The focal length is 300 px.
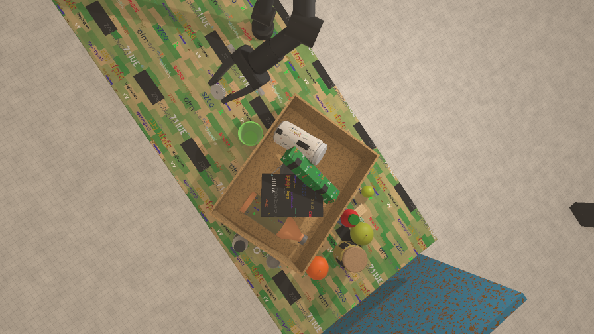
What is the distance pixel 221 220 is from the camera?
78.6 cm

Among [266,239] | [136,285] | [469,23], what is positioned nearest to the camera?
[266,239]

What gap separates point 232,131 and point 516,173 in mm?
1942

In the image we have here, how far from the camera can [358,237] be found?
0.903m

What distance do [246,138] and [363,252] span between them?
1.577ft

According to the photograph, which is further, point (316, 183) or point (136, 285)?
point (136, 285)

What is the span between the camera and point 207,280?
63.95 inches

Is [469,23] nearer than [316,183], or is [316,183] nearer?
[316,183]

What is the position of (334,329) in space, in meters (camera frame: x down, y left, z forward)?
(0.614, -0.142, 1.147)

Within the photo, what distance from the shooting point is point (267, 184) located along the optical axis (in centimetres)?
83.2

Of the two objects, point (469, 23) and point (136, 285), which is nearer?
point (136, 285)

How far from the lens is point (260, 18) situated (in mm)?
853

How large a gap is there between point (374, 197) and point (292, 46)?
1.919 feet

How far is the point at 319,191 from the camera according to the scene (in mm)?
840

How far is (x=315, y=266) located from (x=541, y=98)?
2116 millimetres

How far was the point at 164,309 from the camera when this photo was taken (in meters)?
1.581

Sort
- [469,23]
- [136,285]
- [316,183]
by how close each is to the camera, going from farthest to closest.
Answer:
[469,23], [136,285], [316,183]

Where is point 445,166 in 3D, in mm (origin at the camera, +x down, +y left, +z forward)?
(-2, -931, 1894)

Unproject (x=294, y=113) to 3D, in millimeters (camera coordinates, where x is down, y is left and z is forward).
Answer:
(-169, 9, 956)

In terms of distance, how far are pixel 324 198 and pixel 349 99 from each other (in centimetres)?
111.5

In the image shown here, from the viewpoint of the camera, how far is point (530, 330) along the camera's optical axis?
1909mm

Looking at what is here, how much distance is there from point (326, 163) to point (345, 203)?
0.163 m

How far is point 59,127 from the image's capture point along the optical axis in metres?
1.562
